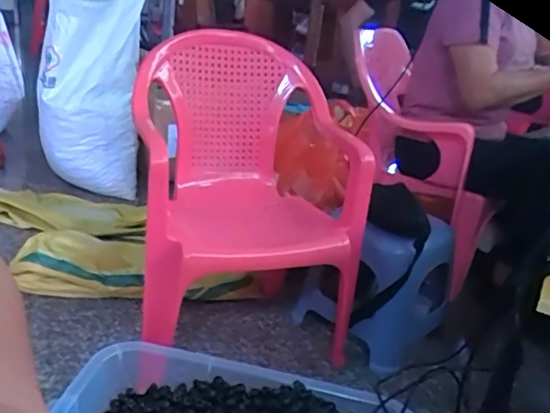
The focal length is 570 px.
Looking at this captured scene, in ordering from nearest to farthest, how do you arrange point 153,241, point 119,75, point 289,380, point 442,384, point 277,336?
point 289,380
point 153,241
point 442,384
point 277,336
point 119,75

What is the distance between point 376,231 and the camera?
133.0cm

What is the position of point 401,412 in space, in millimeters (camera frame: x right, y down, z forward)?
(169, 276, 758)

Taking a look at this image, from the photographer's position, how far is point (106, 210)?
6.463 feet

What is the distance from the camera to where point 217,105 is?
1.471 meters

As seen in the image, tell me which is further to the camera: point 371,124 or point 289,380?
point 371,124

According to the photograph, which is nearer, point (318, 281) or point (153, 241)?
point (153, 241)

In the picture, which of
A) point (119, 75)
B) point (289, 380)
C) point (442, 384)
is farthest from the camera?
point (119, 75)

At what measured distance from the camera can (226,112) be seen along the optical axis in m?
1.467

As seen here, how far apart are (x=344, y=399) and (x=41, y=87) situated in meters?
1.753

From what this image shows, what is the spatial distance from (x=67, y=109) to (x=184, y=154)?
0.889m

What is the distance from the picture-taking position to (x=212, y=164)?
1448mm

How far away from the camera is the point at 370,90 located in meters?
1.889

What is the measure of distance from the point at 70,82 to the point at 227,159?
37.42 inches

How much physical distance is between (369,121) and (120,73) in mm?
970

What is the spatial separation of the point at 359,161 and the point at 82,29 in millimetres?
1335

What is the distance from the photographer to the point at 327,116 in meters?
1.495

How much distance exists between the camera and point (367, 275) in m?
1.339

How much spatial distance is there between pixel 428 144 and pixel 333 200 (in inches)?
13.72

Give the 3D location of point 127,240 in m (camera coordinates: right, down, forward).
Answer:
(-0.465, 0.108, 1.791)

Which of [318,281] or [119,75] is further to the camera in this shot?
[119,75]

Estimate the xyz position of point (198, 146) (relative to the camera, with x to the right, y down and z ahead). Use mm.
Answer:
(-198, -156, 1462)

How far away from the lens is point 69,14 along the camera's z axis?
6.799 feet
